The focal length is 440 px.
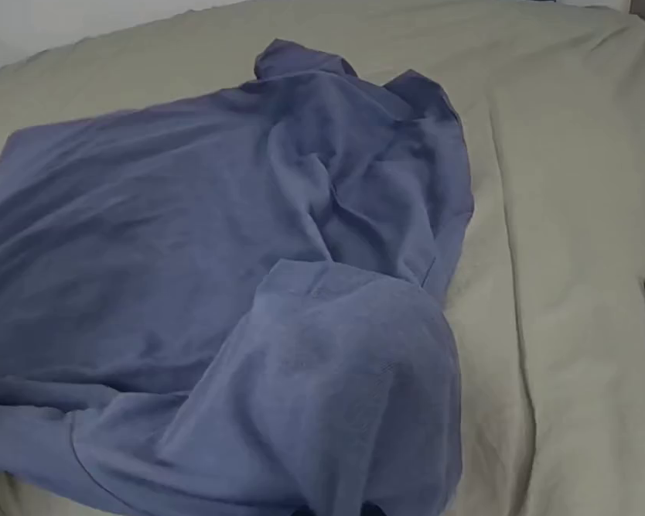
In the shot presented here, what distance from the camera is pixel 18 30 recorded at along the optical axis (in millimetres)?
1116

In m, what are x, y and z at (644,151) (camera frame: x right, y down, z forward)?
(0.333, -0.126, 0.376)

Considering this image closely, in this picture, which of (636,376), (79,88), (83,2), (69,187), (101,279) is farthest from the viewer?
(83,2)

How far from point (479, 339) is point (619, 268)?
13.5 cm

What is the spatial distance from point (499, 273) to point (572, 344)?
7.1cm

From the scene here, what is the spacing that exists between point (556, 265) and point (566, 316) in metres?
0.045

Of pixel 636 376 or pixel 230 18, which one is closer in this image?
pixel 636 376

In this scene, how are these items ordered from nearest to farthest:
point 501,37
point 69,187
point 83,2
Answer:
1. point 69,187
2. point 501,37
3. point 83,2

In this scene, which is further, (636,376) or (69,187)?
(69,187)

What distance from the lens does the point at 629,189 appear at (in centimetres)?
33.8

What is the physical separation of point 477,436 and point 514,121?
33.9cm

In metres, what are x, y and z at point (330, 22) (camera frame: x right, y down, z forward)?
(0.011, -0.429, 0.736)

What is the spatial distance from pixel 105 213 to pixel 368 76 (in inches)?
13.78

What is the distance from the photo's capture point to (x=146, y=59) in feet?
2.398

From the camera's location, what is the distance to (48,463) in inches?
7.11

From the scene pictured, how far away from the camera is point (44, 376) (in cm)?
23.1

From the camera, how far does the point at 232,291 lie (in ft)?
0.858

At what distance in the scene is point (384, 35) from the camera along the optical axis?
648 mm

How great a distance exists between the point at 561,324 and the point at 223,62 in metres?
0.595

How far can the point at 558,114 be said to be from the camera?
428 millimetres

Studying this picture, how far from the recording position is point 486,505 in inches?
7.50

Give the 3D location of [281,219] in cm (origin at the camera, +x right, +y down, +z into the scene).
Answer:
(-2.8, -2.6, 29.7)
